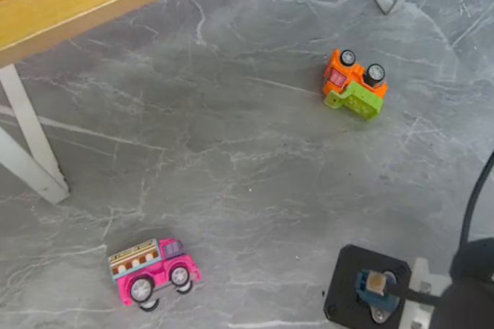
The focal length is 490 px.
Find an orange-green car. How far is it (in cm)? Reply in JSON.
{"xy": [353, 88], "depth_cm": 34.6}
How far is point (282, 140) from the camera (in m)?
0.353
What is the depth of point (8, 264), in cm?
30.1
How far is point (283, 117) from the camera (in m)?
0.359
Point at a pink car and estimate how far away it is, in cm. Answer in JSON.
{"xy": [154, 266], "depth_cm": 28.7}
